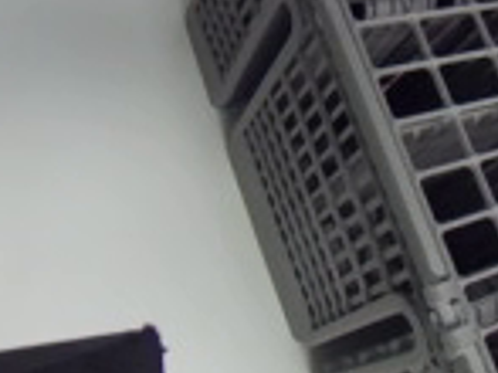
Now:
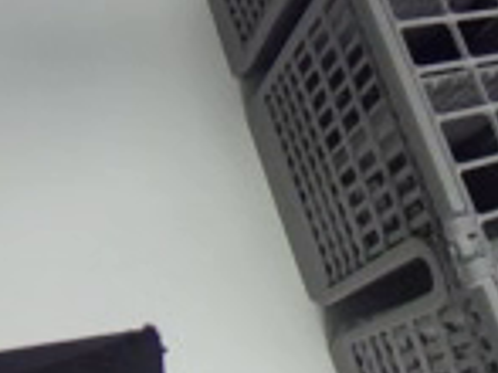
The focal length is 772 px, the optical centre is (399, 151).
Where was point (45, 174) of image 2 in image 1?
[29, 193]
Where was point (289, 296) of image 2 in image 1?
[276, 322]
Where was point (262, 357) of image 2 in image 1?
out of view
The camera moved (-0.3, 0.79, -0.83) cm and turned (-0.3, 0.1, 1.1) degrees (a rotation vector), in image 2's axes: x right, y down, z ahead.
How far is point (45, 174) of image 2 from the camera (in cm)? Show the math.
Match in image 1: (29, 193)
Lens distortion: too large to triangulate
Estimated depth ~ 26.7 cm
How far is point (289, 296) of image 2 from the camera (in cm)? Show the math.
Match in image 1: (276, 322)
Lens distortion: too large to triangulate
Estimated depth ~ 29.1 cm
